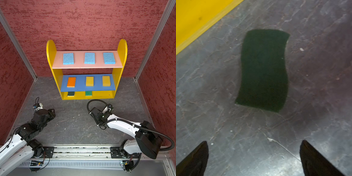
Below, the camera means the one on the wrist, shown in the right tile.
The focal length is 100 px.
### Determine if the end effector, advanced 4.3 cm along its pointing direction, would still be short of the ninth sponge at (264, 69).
Yes.

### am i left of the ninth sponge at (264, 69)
Yes.

